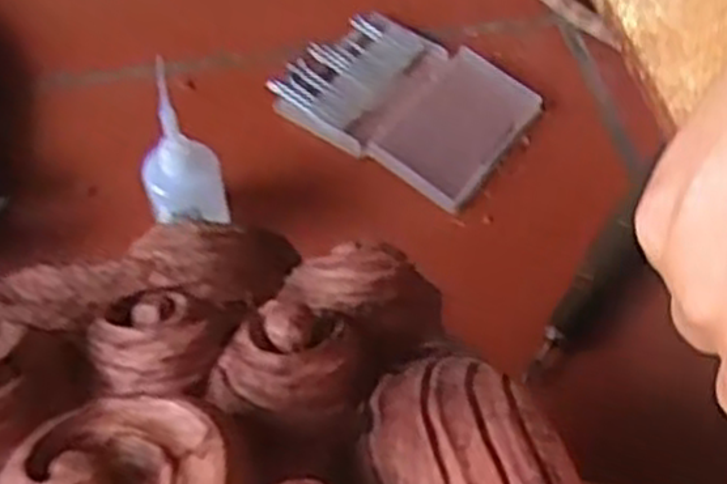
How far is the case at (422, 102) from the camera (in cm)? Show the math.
Endpoints: (305, 47), (501, 161)
Physical size ≈ 13.5 cm
Size in the image = √((501 − 305)² + (161 − 47)²) = 227 px
Focal length ≈ 970 px
Distance from the camera = focal length × physical size ÷ size in the image = 970 × 13.5 ÷ 227 = 57.7 cm
